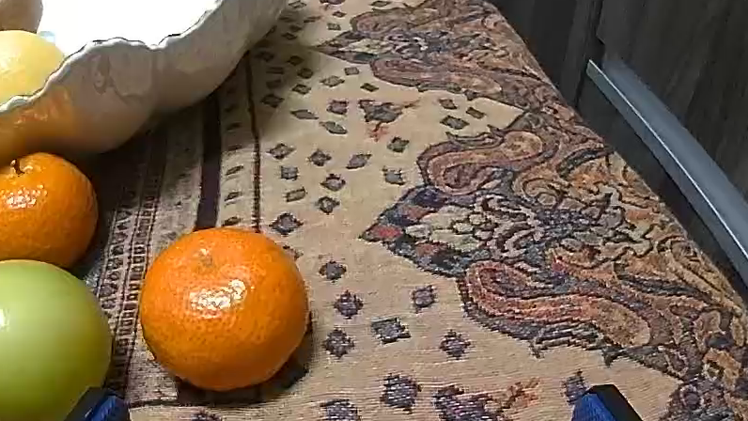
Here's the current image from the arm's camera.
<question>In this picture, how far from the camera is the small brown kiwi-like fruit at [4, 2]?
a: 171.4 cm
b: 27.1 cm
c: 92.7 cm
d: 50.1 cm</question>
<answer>b</answer>
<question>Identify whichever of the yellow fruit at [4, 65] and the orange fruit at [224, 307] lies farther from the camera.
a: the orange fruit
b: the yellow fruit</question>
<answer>b</answer>
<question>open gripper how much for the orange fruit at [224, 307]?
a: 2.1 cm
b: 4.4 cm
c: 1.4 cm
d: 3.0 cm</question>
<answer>b</answer>
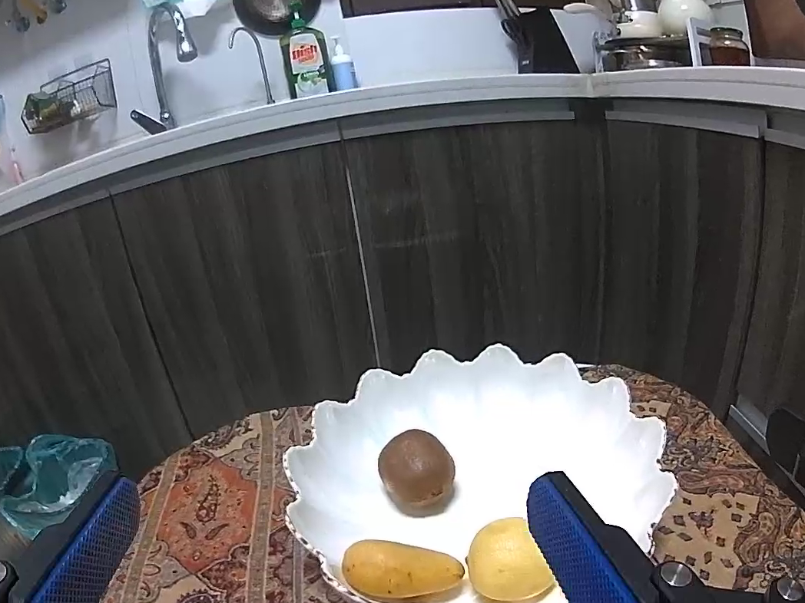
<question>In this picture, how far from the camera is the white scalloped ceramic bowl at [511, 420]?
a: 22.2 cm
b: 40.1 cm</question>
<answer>b</answer>
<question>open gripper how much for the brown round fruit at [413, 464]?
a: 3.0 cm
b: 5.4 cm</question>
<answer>b</answer>
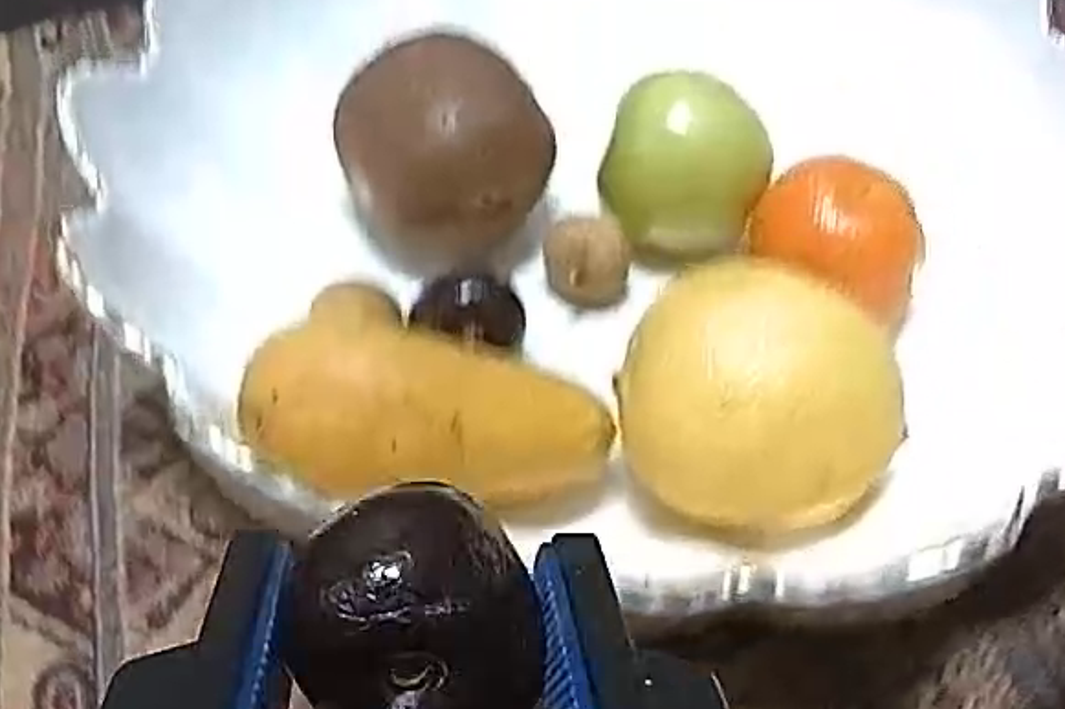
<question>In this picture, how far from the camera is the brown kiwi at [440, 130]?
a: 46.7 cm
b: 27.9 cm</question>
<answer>b</answer>
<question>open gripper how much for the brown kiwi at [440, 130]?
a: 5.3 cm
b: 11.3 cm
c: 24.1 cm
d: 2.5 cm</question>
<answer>a</answer>
